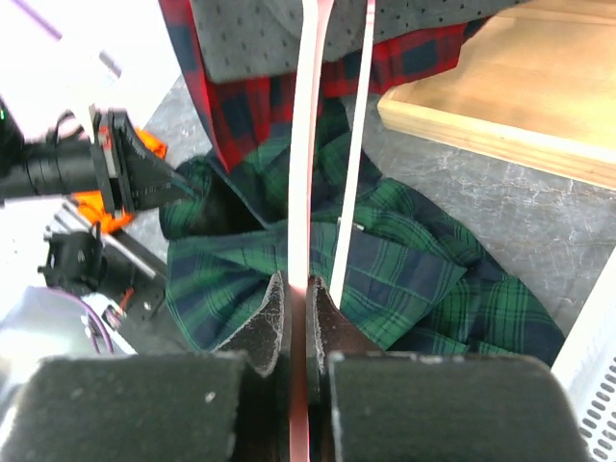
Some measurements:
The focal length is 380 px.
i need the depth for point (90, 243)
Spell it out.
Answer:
Fifty-seven centimetres
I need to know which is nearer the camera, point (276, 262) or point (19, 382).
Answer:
Point (276, 262)
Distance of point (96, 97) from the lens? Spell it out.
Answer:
Thirty-five centimetres
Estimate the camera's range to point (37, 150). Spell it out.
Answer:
Thirty-five centimetres
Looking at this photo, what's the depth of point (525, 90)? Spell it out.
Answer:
Forty-nine centimetres
